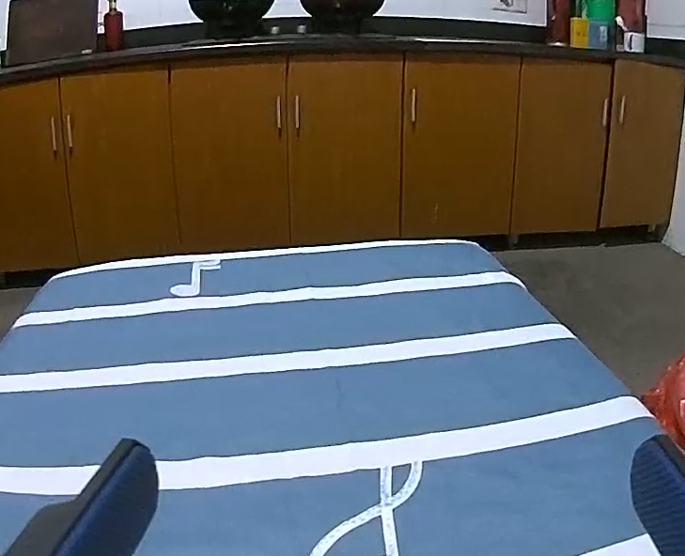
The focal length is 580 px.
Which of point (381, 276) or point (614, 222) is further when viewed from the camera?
point (614, 222)

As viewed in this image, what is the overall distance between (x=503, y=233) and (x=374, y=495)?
6.032ft

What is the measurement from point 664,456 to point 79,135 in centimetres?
192.8

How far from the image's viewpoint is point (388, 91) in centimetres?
180.5

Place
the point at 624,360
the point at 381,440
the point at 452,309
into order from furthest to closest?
the point at 624,360 → the point at 452,309 → the point at 381,440

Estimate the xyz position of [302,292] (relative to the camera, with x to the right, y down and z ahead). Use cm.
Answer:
(-4.2, 1.5, 60.3)

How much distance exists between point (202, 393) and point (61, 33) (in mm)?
2169

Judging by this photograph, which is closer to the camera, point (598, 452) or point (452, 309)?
point (598, 452)

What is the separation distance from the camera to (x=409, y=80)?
5.894 feet

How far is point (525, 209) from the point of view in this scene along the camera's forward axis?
2.026 meters

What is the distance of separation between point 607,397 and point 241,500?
27.9 cm

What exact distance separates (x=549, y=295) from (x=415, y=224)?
1.738 ft

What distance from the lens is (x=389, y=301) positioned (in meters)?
0.581

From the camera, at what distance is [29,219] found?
1.781m

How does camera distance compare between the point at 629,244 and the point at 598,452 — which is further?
the point at 629,244

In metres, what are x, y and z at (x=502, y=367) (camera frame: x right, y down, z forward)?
(0.130, 0.073, 0.454)

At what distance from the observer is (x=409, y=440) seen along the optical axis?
37.7 centimetres

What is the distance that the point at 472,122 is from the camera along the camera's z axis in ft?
6.153

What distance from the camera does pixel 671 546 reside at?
8.7 centimetres

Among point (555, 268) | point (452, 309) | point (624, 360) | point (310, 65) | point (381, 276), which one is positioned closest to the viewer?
point (452, 309)

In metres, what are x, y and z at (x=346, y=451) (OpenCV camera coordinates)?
(0.001, 0.114, 0.369)

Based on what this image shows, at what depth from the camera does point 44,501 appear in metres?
0.313

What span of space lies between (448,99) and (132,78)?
3.393 feet
